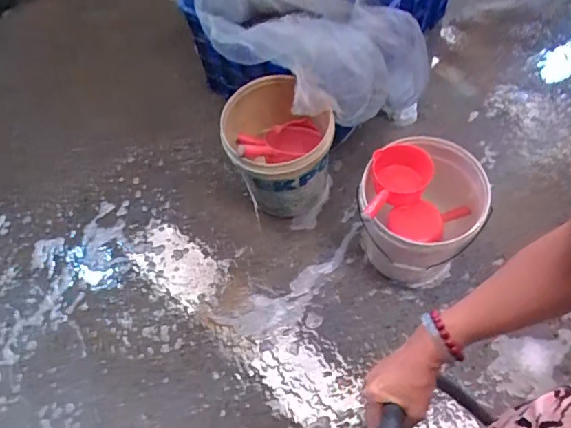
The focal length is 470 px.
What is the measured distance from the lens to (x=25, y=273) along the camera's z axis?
59.47 inches

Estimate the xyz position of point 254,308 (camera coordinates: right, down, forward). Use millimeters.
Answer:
(-92, 286, 1431)

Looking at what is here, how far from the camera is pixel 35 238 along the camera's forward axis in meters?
1.576

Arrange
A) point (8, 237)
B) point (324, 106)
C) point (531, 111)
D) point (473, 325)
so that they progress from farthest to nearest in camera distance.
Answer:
point (531, 111) → point (8, 237) → point (324, 106) → point (473, 325)

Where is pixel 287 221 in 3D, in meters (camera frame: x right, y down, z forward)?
(0.006, 0.026, 1.537)

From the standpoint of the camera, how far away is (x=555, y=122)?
1.701m

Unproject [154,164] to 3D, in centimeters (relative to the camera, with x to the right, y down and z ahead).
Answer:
(-46.2, -17.6, 166.9)

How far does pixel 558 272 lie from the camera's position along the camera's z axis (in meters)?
0.467

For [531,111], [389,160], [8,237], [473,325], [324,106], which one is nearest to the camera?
[473,325]

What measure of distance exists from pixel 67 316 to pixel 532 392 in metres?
1.330

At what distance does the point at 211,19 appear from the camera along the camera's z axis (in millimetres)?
1535

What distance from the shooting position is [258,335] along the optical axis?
1.384 m

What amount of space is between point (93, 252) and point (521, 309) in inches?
53.58

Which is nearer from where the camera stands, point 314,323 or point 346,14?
point 314,323

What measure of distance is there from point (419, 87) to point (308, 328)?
0.940 m

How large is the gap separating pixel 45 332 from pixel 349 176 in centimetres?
108.5

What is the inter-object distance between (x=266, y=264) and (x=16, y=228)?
0.843m

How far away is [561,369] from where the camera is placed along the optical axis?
1.262 metres

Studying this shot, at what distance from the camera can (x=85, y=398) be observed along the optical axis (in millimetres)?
1329

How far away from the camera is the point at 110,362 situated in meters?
1.377

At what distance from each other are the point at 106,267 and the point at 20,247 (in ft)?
1.018

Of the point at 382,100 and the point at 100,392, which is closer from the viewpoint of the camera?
the point at 100,392

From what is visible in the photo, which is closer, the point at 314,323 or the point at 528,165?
the point at 314,323
